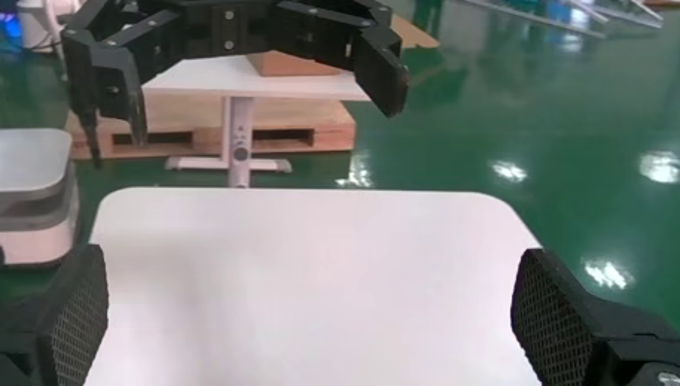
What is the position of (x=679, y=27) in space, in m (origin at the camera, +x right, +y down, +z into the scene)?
(2.057, -1.003, 4.233)

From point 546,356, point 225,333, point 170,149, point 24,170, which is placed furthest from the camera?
point 170,149

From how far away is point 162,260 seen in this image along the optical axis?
0.782 metres

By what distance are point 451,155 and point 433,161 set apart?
0.098 m

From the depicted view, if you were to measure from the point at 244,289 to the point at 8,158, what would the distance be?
138.4cm

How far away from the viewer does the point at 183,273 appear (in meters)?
0.764

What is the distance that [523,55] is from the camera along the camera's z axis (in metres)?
3.708

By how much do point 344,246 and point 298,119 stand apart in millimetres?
1771

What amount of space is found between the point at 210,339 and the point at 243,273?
4.64 inches

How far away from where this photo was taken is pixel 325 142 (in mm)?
2623

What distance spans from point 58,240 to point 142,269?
3.890 feet

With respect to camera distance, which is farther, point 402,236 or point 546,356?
point 402,236

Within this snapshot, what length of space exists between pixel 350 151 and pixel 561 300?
2.537 m

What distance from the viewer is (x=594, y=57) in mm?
3697

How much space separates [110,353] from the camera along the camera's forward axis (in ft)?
2.090

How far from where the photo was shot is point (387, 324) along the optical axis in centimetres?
70.3

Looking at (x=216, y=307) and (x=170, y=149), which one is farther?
(x=170, y=149)

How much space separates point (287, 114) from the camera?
2536 millimetres

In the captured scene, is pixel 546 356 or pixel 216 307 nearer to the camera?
pixel 546 356

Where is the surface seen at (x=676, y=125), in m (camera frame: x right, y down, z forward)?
(1.437, -0.283, 2.960)

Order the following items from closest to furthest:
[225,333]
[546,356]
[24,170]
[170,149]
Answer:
[546,356]
[225,333]
[24,170]
[170,149]

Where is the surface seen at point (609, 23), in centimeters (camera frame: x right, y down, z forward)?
(166.4, -105.3, 428.7)

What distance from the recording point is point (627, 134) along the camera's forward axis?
9.405 ft
